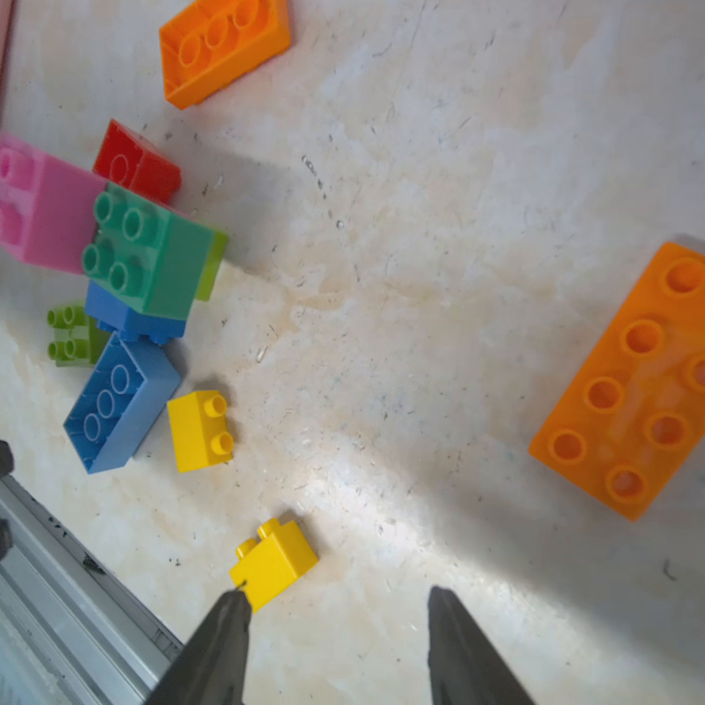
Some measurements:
Q1. If the camera were focused on the yellow square brick at 197,412, would switching to the studs-up orange long brick at 702,319 mean focusing nearer?
A1. yes

Q2. If the image were rotated 180 degrees in its own plane, which side of the yellow square brick at 197,412 would the studs-up orange long brick at 702,319 be on, left or right?
A2. left

Q3. If a torch held at the camera lights two identical objects, which ends up lit more weakly, the studs-up orange long brick at 702,319 or the yellow square brick at 197,412?
A3. the yellow square brick

Q4. If this photo were rotated 90 degrees counterclockwise, would the studs-up orange long brick at 702,319 be above or below the yellow square brick at 197,412?
A4. above

